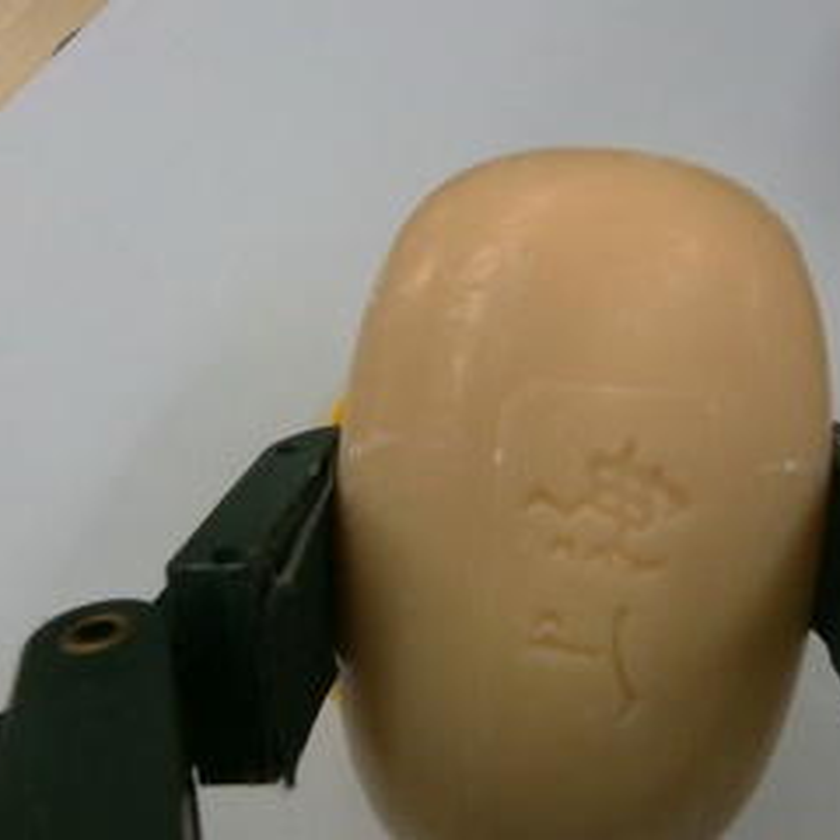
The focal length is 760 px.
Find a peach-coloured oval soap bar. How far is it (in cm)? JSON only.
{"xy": [582, 446], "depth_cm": 7.2}
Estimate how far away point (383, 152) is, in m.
0.309
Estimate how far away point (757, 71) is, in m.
0.322
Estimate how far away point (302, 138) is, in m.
0.316
